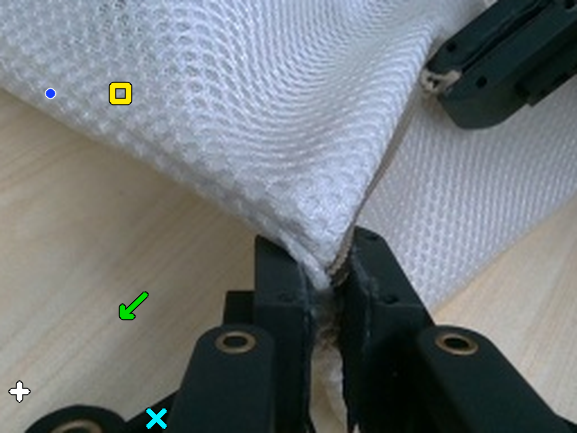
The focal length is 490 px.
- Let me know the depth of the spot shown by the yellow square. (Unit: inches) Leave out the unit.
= 4.8
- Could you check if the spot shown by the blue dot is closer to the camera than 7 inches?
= Yep.
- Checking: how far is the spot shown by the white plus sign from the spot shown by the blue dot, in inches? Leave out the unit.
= 3.1
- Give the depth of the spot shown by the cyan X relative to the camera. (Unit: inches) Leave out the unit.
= 2.6
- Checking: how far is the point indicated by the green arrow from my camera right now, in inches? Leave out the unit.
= 5.6
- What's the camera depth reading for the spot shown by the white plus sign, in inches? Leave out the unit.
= 5.0
